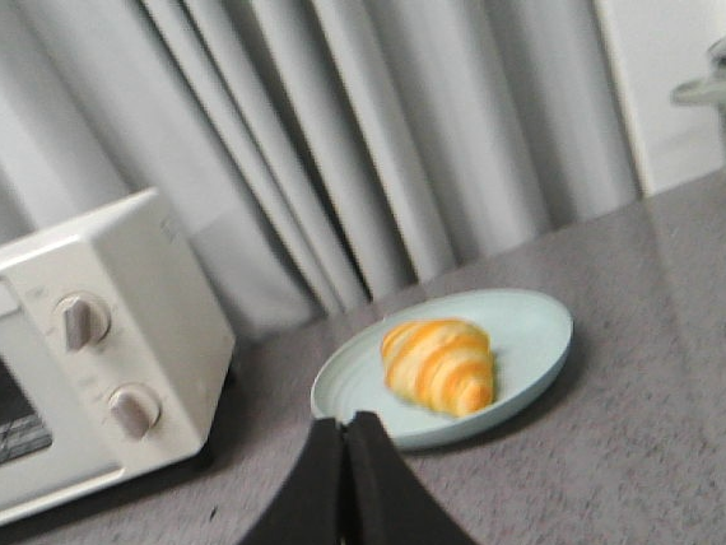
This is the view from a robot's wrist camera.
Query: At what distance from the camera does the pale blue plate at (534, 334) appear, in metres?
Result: Approximately 0.480 m
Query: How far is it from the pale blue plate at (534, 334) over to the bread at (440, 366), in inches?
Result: Approximately 3.8 in
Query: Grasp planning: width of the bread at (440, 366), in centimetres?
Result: Approximately 8.2 cm
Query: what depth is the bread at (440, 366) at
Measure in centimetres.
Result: Approximately 42.8 cm
